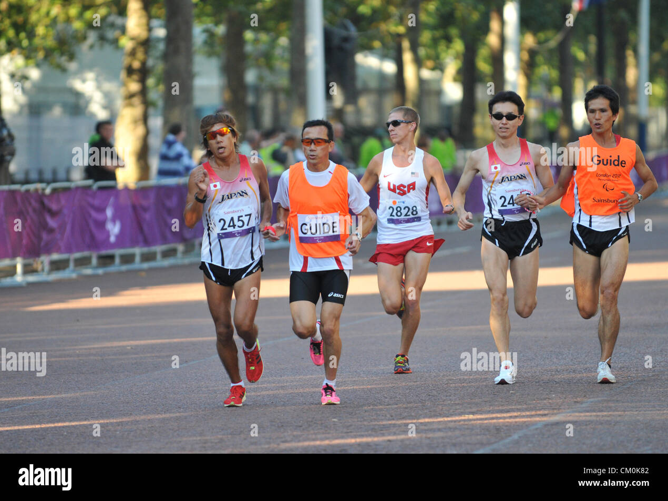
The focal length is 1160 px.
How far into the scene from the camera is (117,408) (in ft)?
26.3

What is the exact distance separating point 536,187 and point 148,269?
10.6 metres

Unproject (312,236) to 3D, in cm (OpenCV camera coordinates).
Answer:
(-15, -10, 810)

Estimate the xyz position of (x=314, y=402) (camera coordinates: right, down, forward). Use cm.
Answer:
(-14, 106, 807)

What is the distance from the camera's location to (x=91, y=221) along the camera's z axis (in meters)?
17.3

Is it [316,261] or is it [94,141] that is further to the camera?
[94,141]

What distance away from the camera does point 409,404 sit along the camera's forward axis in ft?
25.8

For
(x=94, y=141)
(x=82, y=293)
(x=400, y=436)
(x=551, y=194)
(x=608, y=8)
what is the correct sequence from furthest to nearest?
(x=608, y=8)
(x=94, y=141)
(x=82, y=293)
(x=551, y=194)
(x=400, y=436)

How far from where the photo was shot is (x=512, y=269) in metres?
8.80

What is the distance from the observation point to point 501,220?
877 cm

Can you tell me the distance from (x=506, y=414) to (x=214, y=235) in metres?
2.29

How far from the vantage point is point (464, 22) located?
125 feet

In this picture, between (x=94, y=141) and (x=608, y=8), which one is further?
(x=608, y=8)

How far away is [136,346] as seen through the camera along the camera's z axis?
35.9 ft

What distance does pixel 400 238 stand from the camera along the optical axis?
929 centimetres

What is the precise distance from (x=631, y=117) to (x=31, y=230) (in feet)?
109

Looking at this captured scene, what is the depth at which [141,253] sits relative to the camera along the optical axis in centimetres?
1936

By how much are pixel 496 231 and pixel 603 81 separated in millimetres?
28718

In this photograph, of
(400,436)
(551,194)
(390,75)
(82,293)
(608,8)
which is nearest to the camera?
(400,436)

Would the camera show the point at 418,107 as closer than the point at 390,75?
Yes

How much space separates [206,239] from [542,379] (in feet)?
8.99

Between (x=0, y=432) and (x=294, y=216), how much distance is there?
245 centimetres

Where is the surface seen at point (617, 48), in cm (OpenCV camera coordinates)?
(1129, -807, 4625)
